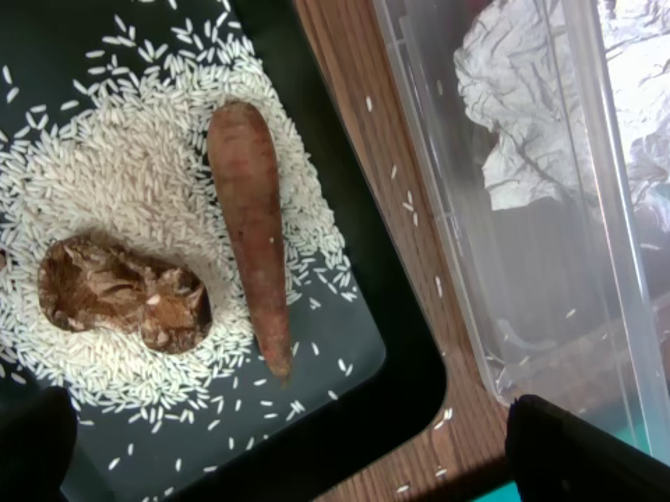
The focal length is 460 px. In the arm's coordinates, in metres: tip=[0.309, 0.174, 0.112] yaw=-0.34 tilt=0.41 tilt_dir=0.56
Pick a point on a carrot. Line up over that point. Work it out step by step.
Carrot: at (240, 144)
Going straight down, the gripper lands at: (225, 292)
Offset right in the image ≈ 0.004 m
Offset up in the image ≈ 0.063 m
Image right, in the arm's axes = (cos(yaw), sin(yaw)) = (cos(-0.34), sin(-0.34)) = (0.943, -0.333)
Image up, in the arm's axes = (-sin(yaw), cos(yaw)) = (0.333, 0.943)
Move = offset right · image right + offset up · image up = 0.004 · (0.943, -0.333) + 0.063 · (0.333, 0.943) = (0.025, 0.058) m
Goal = tip + move = (0.309, 0.174) + (0.025, 0.058) = (0.334, 0.232) m
Length of the move = √(0.025² + 0.058²) = 0.063 m
Lined up to begin with (within 0.02 m)? 0.063 ≥ 0.02, so no
